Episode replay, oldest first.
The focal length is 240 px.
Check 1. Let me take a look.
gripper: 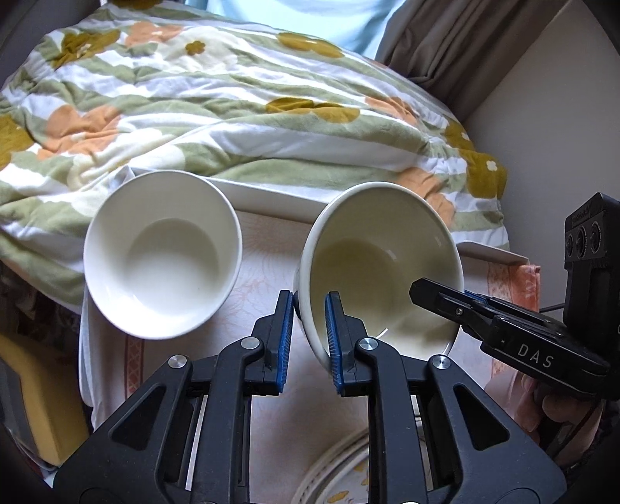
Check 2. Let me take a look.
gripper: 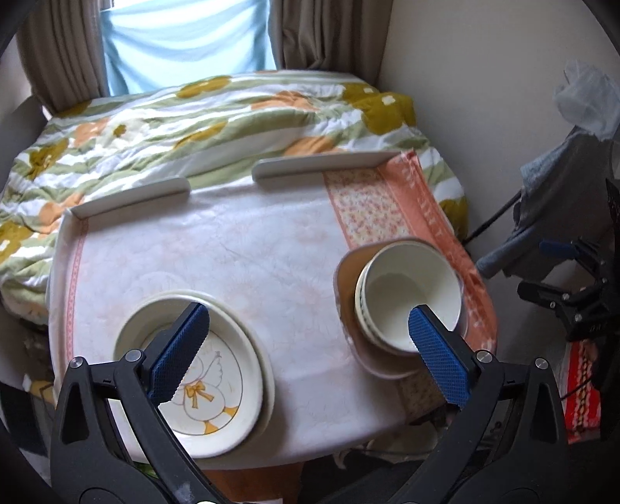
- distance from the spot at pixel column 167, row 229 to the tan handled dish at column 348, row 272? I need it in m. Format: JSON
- {"answer_m": 0.267}
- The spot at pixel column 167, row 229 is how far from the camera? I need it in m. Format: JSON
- {"answer_m": 0.314}
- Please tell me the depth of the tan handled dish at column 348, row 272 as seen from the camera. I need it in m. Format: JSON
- {"answer_m": 0.245}
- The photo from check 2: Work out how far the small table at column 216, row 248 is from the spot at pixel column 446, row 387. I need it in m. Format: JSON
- {"answer_m": 0.305}
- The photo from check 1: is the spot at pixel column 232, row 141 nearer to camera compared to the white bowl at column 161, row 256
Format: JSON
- {"answer": false}
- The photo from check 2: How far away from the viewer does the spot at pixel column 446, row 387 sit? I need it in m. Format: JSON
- {"answer_m": 0.068}
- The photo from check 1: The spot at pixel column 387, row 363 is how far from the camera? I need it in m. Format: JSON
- {"answer_m": 0.069}
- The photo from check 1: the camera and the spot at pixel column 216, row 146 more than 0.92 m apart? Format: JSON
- {"answer": false}
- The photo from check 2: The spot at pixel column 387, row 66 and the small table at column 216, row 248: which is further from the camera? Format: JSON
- {"answer": "spot at pixel column 387, row 66"}
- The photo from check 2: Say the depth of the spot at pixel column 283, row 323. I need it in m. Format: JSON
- {"answer_m": 0.273}
